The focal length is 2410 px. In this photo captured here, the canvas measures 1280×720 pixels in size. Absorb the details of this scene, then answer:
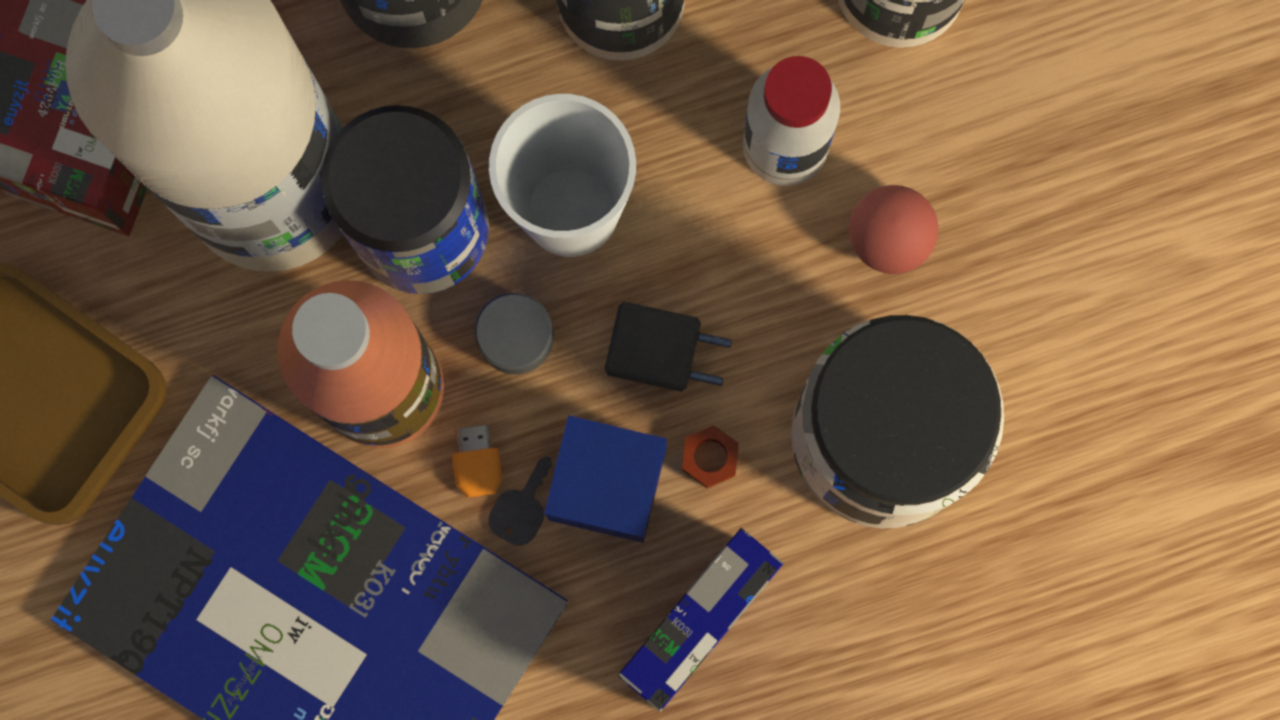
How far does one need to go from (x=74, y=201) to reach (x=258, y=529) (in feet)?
0.580

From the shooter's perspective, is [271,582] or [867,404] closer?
[867,404]

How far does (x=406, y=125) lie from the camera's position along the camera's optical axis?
41.73 inches

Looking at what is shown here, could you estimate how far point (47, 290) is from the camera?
1158 mm

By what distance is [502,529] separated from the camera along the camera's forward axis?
3.785 ft

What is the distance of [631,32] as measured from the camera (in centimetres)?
113.9

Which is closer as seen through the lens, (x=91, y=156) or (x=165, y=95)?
(x=165, y=95)

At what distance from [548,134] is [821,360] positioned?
17.0cm

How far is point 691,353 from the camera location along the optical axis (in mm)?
1156

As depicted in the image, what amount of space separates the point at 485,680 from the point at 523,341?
16.2cm

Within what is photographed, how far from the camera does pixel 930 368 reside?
3.450ft

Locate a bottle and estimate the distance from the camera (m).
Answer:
[361, 364], 1.004 m

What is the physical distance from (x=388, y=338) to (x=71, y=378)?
0.743 ft

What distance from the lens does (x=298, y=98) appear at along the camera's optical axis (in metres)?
0.983

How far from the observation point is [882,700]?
114.5 cm

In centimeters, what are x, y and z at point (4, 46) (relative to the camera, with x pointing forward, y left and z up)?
(112.0, 29.6, 14.6)

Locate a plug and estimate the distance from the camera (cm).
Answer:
(657, 347), 115.5 cm

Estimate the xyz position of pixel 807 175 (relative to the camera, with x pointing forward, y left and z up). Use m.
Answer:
(1.166, -0.081, 0.089)

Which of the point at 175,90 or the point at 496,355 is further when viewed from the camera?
the point at 496,355
